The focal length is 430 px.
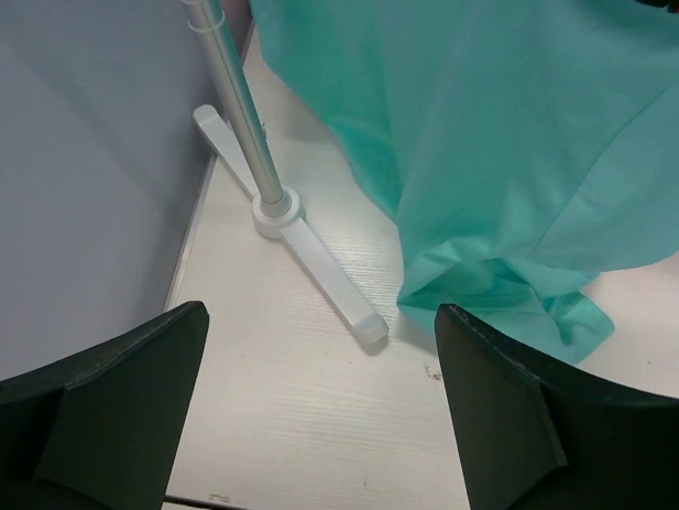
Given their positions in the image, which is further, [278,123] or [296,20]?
[278,123]

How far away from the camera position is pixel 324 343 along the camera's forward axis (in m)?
0.441

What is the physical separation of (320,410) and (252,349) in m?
0.095

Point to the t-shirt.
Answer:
(504, 133)

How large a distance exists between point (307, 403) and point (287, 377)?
0.109 feet

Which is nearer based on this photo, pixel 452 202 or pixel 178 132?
pixel 452 202

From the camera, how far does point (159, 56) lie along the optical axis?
1.556 ft

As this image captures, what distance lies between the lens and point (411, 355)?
1.399ft

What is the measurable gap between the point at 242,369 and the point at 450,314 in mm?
352

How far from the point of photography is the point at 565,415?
6.8 cm

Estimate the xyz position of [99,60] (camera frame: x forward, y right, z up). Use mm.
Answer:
(384, -216, 176)

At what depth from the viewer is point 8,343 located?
12.16 inches

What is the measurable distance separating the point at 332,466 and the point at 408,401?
93mm

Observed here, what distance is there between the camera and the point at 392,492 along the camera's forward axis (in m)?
0.379

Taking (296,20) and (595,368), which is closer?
(595,368)

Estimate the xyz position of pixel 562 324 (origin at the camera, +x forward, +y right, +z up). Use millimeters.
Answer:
(416, 217, -67)

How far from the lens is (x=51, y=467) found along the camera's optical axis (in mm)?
70

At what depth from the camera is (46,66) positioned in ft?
1.077
